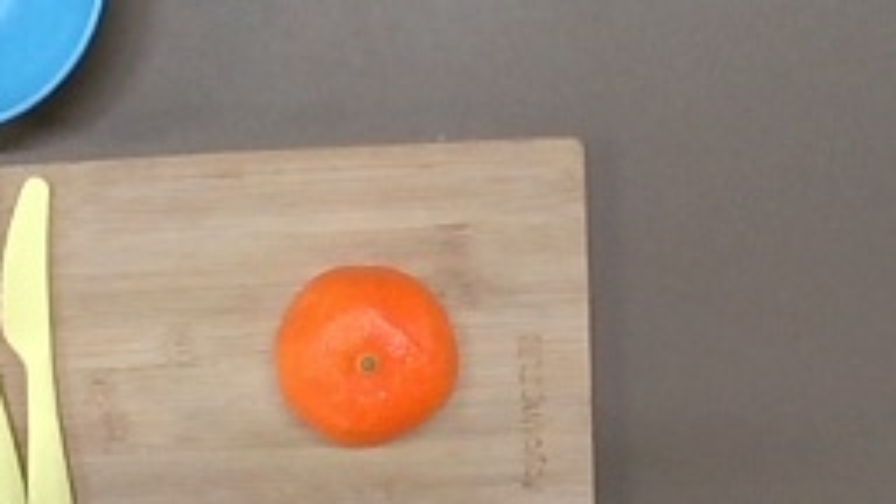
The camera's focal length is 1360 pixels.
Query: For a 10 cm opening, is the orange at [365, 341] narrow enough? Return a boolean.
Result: true
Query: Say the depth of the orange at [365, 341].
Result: around 53.1 cm
